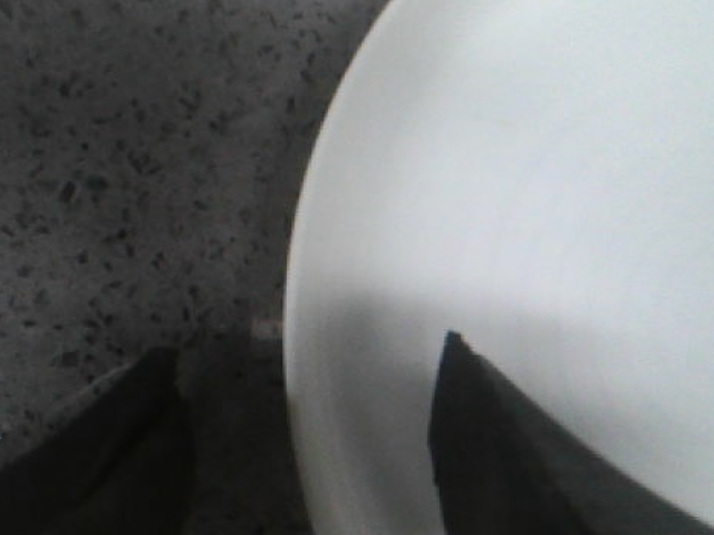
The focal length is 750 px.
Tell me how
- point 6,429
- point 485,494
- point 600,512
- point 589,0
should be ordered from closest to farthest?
1. point 600,512
2. point 485,494
3. point 6,429
4. point 589,0

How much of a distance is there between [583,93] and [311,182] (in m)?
0.065

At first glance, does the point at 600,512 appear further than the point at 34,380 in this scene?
No

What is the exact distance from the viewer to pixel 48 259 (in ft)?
0.424

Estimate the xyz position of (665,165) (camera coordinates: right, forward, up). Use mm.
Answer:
(63, 157, 21)

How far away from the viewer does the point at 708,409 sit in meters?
0.158

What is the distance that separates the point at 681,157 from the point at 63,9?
0.411ft

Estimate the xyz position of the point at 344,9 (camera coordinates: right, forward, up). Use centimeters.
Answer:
(-0.3, 14.5, 5.1)

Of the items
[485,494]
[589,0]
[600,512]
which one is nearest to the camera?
[600,512]

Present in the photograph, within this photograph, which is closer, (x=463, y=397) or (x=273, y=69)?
(x=463, y=397)

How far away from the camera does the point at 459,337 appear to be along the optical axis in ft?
0.424

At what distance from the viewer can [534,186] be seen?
0.491ft

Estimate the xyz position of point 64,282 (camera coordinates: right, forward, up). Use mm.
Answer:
(-51, 130, -3)

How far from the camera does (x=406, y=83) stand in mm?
133

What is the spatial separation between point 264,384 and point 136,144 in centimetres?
5.0

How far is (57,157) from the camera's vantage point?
0.429 ft

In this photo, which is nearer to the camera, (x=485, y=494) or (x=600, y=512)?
(x=600, y=512)

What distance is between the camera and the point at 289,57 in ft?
0.466

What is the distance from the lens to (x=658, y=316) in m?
0.154

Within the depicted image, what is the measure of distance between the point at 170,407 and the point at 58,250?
41mm

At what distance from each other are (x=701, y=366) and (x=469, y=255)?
0.055 m

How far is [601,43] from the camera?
0.499 feet

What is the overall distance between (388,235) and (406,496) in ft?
0.152
